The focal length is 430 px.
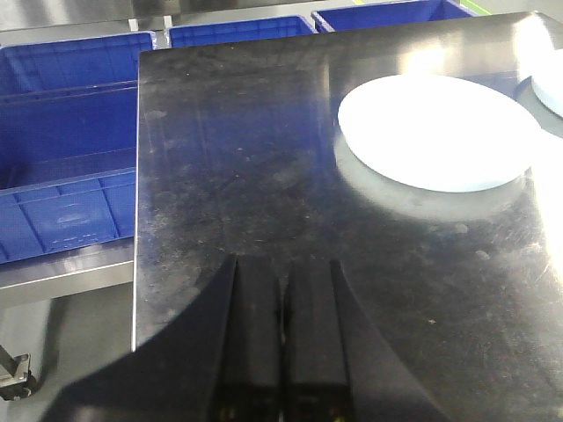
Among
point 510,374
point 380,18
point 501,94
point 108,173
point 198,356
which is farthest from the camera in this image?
point 380,18

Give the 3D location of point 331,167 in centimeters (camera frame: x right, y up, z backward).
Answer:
(5.3, 2.3, -39.3)

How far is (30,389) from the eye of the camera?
105.1cm

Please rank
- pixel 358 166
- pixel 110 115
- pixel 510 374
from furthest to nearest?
1. pixel 110 115
2. pixel 358 166
3. pixel 510 374

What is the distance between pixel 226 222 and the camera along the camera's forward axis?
34.2 cm

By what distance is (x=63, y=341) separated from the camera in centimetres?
119.4

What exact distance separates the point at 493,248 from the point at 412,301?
81 mm

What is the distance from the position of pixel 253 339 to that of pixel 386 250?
0.247 m

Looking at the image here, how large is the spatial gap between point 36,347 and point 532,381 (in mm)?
1264

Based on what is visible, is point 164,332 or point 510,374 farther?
point 510,374

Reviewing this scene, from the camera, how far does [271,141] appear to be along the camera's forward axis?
424 mm

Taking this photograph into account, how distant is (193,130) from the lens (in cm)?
44.4

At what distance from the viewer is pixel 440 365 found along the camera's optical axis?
249 mm

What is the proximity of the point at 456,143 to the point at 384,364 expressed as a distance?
0.369 m

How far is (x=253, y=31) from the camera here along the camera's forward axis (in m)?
1.192

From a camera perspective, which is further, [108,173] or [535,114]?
[108,173]

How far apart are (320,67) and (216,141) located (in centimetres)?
19.6

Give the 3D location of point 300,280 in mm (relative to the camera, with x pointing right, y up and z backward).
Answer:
(6, -20, -102)

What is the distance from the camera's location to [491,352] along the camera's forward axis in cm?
25.4

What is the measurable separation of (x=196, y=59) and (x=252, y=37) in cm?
67.7

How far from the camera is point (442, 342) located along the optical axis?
10.23 inches

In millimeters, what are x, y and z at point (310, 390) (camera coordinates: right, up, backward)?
(6, -33, -73)

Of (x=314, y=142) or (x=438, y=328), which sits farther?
(x=314, y=142)
